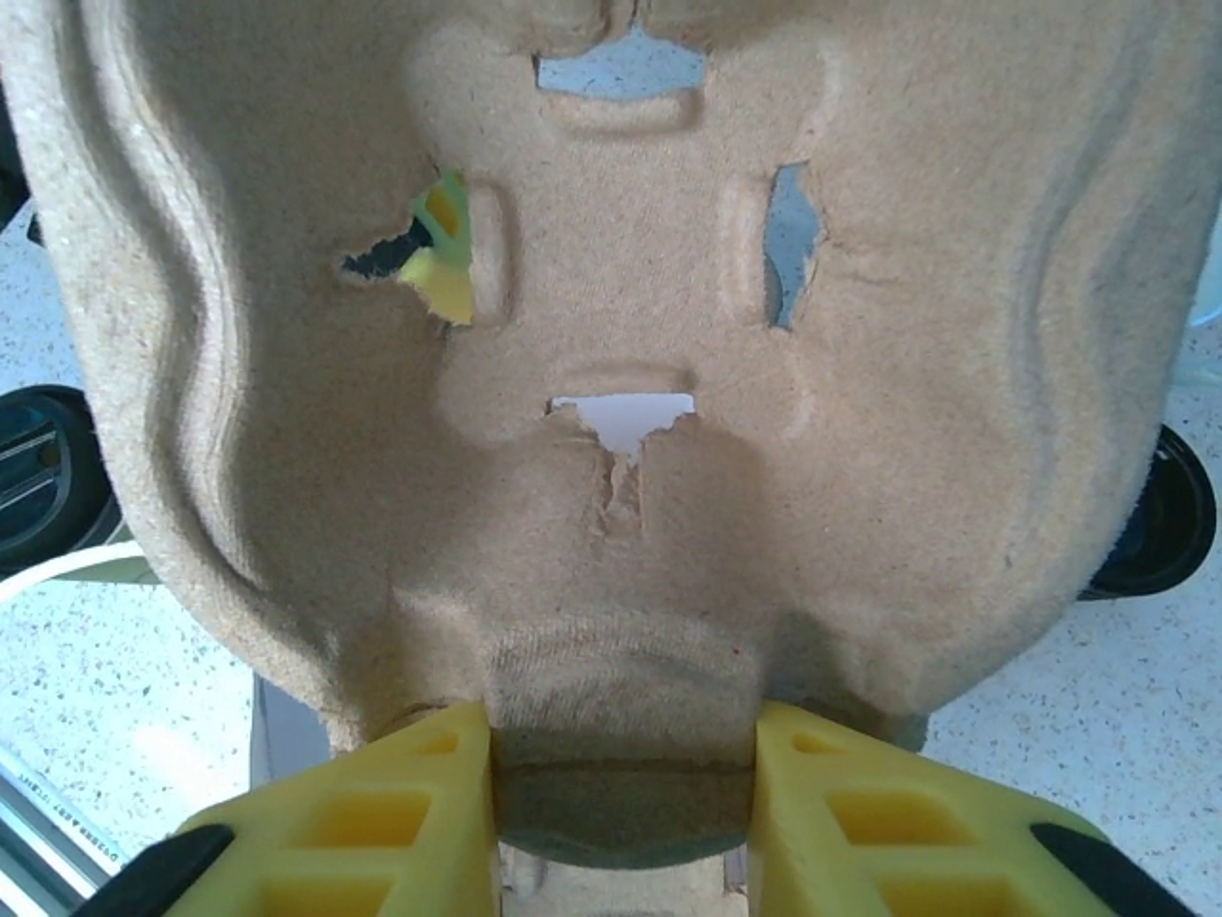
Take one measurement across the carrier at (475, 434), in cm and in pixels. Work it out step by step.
Real size ≈ 10.4 cm
Edge pixels: (98, 434), (1156, 434)
Size in the image = 1156 - 98 = 1058 px
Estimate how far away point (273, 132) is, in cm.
7.5
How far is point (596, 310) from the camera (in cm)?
11.0
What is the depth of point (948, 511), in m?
0.085
